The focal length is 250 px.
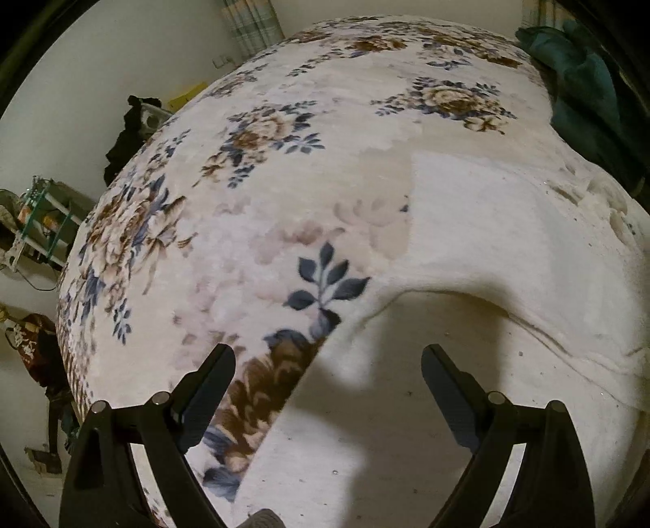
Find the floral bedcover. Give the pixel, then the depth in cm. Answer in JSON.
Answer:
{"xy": [263, 122], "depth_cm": 33.7}

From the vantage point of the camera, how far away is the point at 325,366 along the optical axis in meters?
0.175

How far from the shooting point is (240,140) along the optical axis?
0.326 m

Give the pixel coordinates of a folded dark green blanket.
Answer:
(585,94)

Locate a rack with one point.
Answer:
(37, 219)

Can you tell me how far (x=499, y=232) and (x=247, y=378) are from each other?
0.256m

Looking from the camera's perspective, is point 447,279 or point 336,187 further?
point 336,187

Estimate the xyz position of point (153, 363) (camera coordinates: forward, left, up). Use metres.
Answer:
(0.205, 0.184, -0.092)

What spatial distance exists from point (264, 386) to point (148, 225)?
0.296m

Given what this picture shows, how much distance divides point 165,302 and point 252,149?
232mm

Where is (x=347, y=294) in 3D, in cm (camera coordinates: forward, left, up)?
(19.8, -1.6, -1.4)

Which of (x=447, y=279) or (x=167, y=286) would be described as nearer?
(x=447, y=279)

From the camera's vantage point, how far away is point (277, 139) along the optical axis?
0.304 metres

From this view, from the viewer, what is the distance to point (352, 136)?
0.916ft

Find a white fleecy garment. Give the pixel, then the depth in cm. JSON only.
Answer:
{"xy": [488, 252], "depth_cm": 18.3}

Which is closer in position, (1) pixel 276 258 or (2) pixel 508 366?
(2) pixel 508 366

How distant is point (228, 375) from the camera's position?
0.329ft

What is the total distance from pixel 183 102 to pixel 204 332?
1.480 m

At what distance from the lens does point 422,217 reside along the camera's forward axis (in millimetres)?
210

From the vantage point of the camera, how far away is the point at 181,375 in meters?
0.195

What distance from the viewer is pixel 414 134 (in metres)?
0.263
